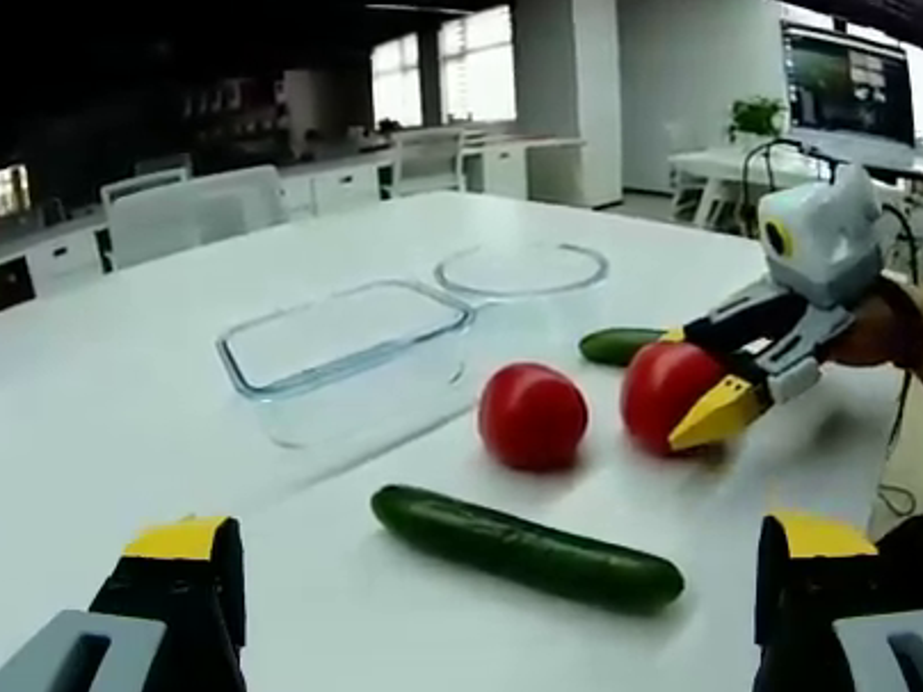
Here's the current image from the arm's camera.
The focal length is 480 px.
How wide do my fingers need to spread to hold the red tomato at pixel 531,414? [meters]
0.066 m

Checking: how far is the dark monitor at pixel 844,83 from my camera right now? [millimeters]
707 mm

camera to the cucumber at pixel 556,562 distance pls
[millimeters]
190 mm

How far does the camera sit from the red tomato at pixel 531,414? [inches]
10.7 in

